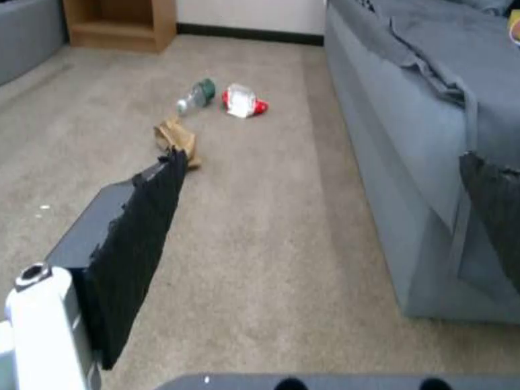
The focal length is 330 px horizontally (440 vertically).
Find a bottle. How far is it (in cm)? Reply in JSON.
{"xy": [204, 91], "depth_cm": 112.6}
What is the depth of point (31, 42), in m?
1.238
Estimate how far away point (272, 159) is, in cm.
94.4
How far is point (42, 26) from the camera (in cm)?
130.3
